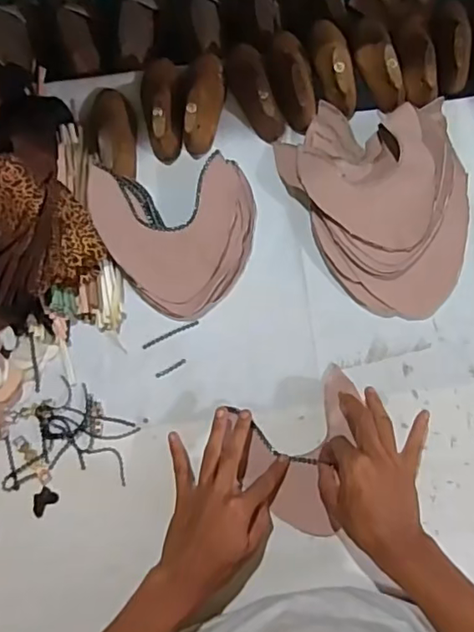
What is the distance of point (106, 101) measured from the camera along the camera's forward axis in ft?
2.33

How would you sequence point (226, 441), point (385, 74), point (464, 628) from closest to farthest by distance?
point (464, 628)
point (226, 441)
point (385, 74)

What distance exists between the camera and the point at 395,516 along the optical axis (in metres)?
0.50

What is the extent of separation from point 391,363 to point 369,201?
0.624ft

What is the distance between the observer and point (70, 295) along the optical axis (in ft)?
2.14

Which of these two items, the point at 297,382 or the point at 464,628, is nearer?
the point at 464,628

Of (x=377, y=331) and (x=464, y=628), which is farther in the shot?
(x=377, y=331)

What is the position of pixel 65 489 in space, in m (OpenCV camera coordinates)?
(-0.190, 0.193, 0.640)

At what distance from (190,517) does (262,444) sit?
0.398 ft

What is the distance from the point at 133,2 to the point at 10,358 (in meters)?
0.54

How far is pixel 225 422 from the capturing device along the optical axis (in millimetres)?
601

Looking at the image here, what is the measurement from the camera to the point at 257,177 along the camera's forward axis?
692mm

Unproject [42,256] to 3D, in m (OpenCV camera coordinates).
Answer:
(-0.214, -0.067, 0.627)

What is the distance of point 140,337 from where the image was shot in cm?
66.4

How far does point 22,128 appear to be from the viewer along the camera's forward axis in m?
0.67

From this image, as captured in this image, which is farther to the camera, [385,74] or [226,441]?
[385,74]

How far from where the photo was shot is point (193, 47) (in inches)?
30.19

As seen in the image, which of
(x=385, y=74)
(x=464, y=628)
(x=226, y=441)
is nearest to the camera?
(x=464, y=628)

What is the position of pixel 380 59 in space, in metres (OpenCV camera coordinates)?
(0.179, -0.319, 0.661)

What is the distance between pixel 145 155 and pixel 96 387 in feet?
0.98

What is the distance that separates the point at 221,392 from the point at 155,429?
86 millimetres

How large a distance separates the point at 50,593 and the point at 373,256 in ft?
1.68

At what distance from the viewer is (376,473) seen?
51.3cm
